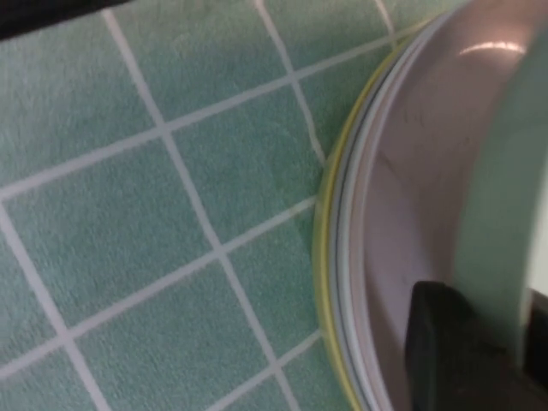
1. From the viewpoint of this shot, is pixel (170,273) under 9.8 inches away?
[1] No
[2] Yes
2
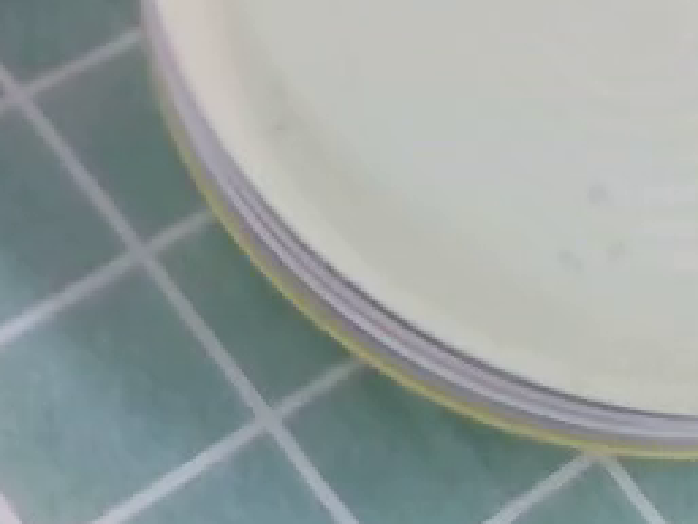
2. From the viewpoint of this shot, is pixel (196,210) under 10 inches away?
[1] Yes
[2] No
2
